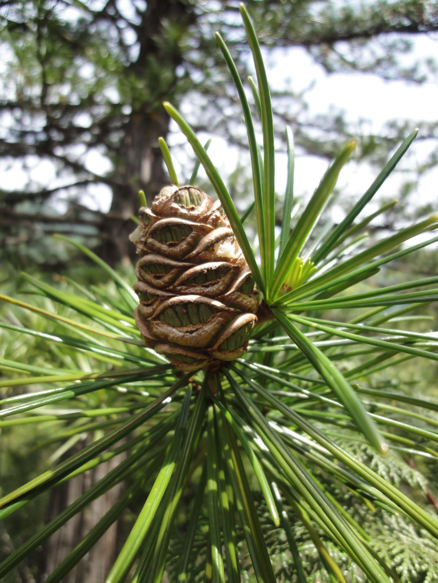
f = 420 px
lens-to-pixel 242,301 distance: 16.1 centimetres
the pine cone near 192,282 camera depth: 15.9 centimetres
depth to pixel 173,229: 15.9 centimetres
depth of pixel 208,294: 15.8 centimetres
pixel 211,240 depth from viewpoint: 15.8 centimetres
